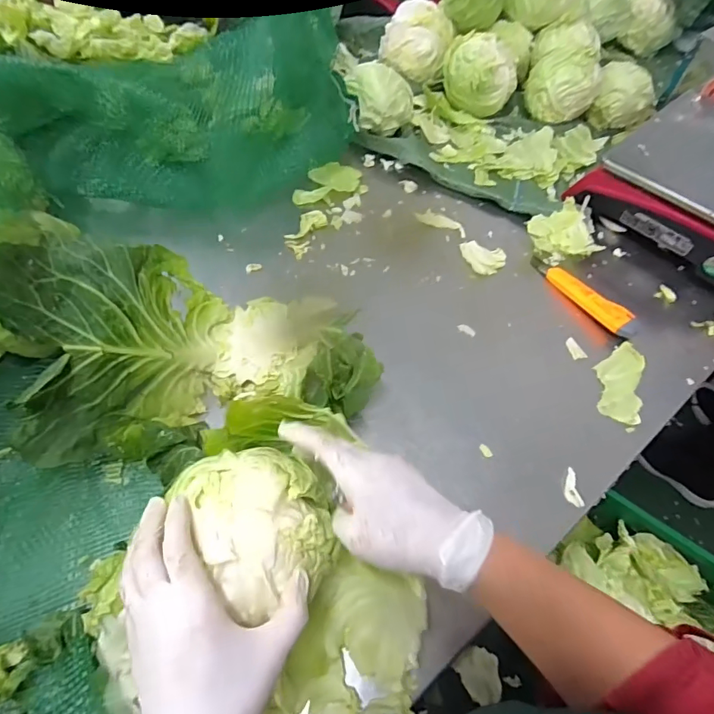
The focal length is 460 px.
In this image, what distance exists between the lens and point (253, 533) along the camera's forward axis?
327mm

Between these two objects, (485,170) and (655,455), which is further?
(655,455)

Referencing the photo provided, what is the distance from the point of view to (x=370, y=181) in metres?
0.785

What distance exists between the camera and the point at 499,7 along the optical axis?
0.850 metres

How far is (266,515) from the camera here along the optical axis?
1.105ft

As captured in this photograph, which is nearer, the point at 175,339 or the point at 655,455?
the point at 175,339

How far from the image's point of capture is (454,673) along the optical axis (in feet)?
1.519

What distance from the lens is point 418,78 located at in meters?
0.893

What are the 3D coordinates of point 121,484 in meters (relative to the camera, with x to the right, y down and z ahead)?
(-0.236, 0.128, 0.461)

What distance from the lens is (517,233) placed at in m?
0.719

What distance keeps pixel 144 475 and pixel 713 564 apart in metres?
0.898

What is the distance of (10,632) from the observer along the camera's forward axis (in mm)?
395

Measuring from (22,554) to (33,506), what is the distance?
42mm

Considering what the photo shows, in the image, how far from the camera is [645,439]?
532mm

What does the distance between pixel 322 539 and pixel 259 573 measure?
0.184 feet

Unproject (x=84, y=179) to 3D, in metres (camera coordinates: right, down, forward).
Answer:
(-0.379, -0.247, 0.640)

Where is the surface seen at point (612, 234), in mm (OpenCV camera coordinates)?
(405, -195, 730)

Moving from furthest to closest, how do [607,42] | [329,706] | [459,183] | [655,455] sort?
1. [655,455]
2. [607,42]
3. [459,183]
4. [329,706]

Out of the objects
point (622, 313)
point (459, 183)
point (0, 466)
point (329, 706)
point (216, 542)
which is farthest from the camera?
point (459, 183)

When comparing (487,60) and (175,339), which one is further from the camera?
(487,60)

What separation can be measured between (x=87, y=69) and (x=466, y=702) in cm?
106.3

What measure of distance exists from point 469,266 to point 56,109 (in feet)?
2.235

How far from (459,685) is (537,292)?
19.06 inches
